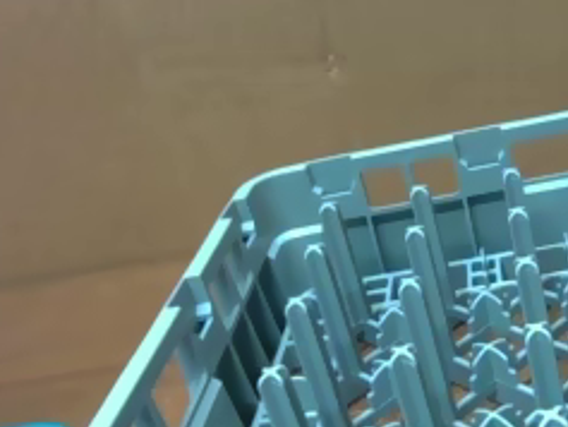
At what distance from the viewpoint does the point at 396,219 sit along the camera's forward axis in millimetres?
496

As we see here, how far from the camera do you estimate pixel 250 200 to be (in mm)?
479

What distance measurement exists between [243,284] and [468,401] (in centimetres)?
13.7

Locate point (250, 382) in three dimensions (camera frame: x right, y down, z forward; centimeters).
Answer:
(-1.5, 8.8, 41.5)

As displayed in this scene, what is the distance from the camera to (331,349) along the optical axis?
45.8 centimetres

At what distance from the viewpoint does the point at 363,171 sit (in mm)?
494

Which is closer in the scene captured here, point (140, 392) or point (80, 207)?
point (140, 392)

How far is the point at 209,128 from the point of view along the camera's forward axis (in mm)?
650

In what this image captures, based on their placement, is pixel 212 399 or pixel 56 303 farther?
pixel 56 303

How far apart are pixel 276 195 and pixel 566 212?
0.598 ft

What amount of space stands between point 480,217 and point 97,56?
33.2 cm

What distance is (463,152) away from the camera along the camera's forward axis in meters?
0.480

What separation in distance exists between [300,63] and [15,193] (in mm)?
279

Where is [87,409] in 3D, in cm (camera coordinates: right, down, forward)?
(-11.8, 12.3, 52.0)

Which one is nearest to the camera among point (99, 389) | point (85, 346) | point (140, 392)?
point (140, 392)

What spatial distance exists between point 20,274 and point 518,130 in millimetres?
487

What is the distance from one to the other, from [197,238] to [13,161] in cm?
16.2

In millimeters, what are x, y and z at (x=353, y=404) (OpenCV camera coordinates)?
(40, 108, 439)

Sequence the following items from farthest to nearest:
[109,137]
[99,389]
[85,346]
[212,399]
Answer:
1. [109,137]
2. [85,346]
3. [99,389]
4. [212,399]

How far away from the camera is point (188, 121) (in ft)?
2.142

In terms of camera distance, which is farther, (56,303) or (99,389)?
(56,303)

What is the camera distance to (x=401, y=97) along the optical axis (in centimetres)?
59.9

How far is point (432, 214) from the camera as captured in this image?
0.459 metres
